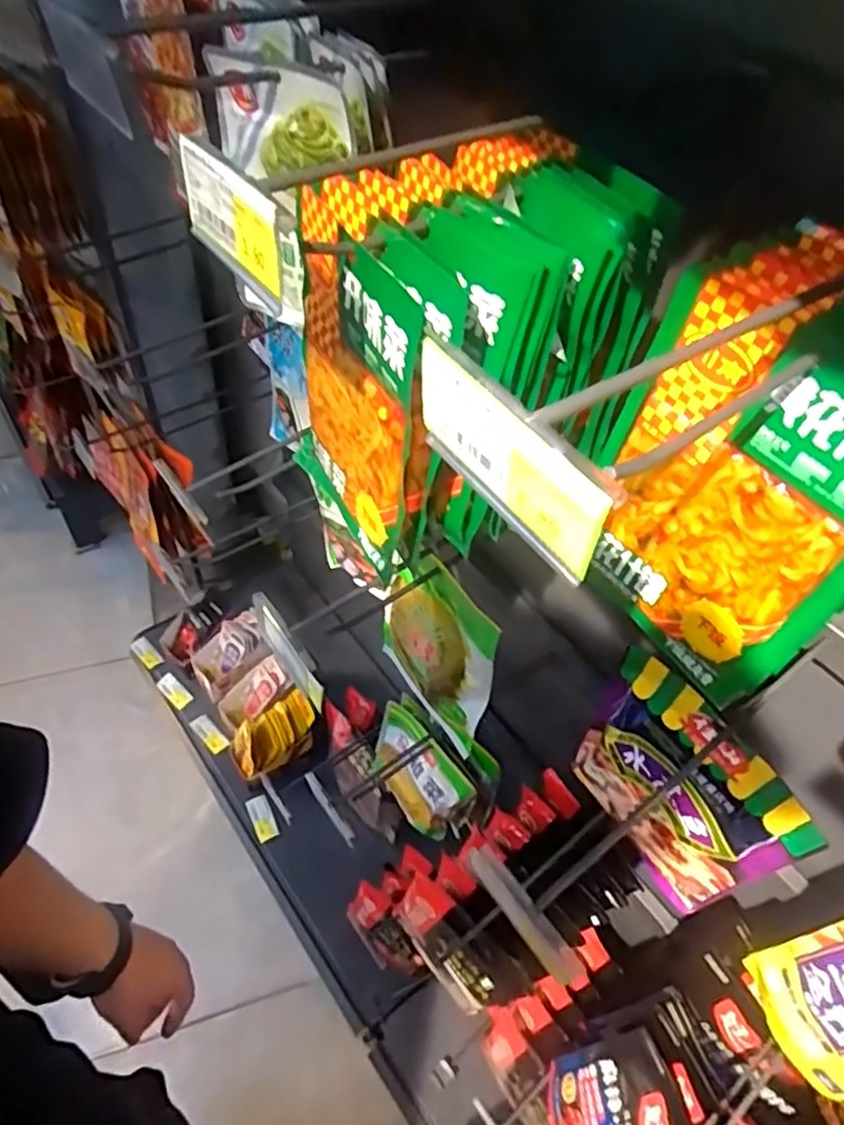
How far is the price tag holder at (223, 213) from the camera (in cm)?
28.9
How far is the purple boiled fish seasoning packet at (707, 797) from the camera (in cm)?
58.4
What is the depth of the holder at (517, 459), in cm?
21.5
